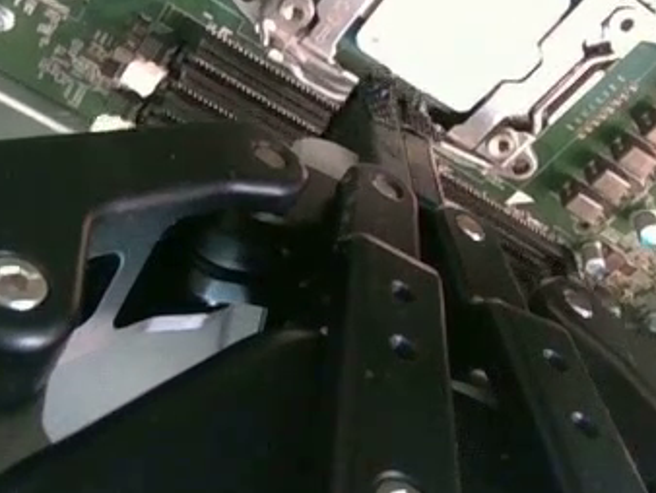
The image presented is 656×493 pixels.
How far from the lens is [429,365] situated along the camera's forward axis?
83 millimetres

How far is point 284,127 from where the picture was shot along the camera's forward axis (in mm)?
221

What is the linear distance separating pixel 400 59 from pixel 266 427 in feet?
0.462

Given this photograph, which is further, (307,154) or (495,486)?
(307,154)

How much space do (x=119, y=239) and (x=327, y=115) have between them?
0.134 metres

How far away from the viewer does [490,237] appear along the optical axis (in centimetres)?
12.7

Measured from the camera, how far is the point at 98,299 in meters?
0.093

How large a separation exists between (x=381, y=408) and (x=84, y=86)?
17.3 cm

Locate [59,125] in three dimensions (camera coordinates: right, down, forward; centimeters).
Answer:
(-7.7, -3.5, 21.9)

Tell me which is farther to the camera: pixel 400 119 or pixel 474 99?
pixel 474 99

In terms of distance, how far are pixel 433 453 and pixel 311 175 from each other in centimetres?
6.2

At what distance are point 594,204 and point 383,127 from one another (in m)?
0.105

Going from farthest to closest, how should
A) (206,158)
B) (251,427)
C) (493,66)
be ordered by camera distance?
(493,66) > (206,158) > (251,427)

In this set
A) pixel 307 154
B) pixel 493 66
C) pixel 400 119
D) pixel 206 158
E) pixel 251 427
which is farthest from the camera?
pixel 493 66

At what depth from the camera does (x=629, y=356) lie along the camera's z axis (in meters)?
0.110

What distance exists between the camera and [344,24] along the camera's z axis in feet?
0.629

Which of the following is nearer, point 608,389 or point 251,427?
point 251,427

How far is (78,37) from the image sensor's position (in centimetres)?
20.7

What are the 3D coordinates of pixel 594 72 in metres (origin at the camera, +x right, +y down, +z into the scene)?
(0.070, -0.046, 0.198)

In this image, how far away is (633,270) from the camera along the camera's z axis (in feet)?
0.824

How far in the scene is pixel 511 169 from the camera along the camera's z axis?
0.227 metres

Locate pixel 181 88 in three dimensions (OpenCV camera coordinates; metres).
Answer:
(-0.041, -0.044, 0.211)

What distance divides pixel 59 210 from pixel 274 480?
3.6 cm
